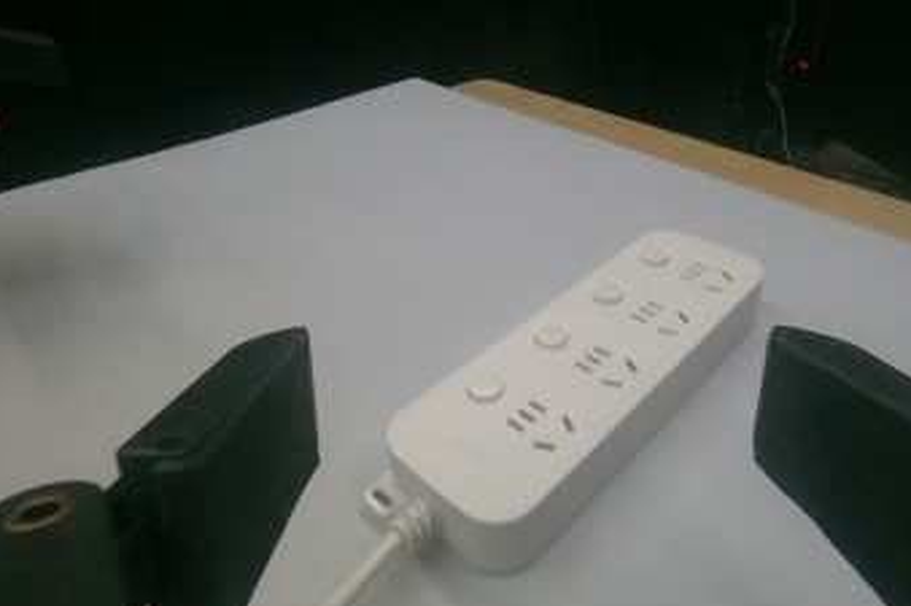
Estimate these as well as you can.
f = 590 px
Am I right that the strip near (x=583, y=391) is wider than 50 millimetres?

Yes

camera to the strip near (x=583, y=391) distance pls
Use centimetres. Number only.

23.0

